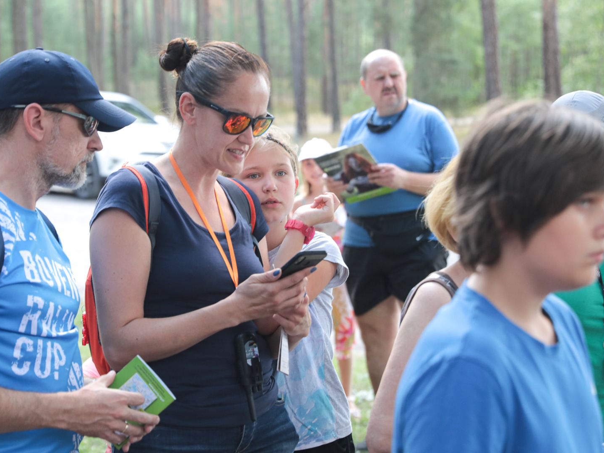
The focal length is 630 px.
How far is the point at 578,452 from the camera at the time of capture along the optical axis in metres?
1.19

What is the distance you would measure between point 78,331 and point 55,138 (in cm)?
66

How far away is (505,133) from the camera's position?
115 cm

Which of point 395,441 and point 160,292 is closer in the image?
point 395,441

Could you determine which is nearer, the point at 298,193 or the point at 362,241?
the point at 362,241

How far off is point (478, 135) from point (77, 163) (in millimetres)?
1412

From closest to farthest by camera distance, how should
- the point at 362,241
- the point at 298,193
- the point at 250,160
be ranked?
the point at 250,160, the point at 362,241, the point at 298,193

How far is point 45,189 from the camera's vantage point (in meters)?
2.05

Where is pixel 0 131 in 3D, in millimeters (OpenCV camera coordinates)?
(-948, -298, 1985)

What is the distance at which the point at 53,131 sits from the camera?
2017 mm

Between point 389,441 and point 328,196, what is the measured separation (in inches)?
47.3

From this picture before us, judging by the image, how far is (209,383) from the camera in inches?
78.5

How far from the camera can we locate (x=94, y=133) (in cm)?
217

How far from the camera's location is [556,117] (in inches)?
45.2

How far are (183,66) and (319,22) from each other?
44.8m

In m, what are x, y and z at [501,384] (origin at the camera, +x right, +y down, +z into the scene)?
(0.34, 0.27, 1.09)

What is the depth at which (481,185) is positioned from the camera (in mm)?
1162

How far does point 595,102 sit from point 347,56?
59.4 metres

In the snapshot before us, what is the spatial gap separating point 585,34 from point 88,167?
23020 millimetres

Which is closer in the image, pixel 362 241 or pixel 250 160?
pixel 250 160

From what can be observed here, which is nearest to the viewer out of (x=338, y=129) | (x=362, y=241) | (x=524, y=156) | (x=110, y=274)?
(x=524, y=156)

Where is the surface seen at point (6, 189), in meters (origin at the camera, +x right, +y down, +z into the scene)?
(-0.90, -0.11, 1.93)

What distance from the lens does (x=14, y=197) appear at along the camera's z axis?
6.35 ft
